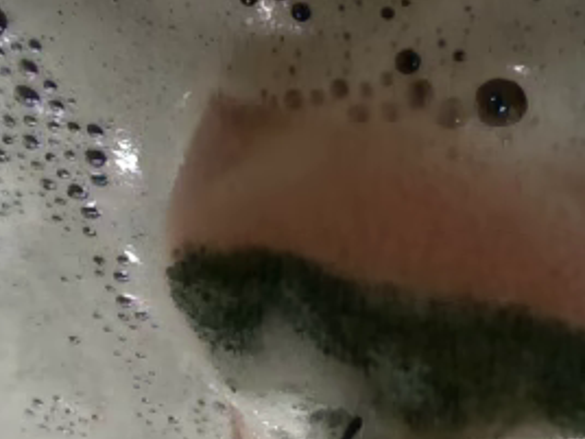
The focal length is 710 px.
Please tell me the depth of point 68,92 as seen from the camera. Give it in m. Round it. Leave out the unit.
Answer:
0.08
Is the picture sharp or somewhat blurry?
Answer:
Somewhat blurry
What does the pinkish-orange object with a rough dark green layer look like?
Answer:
A scrubbing sponge
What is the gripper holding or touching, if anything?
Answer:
No gripper can be clearly seen, so it isn't possible to tell whether it is holding or touching anything.
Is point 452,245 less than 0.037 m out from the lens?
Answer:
No
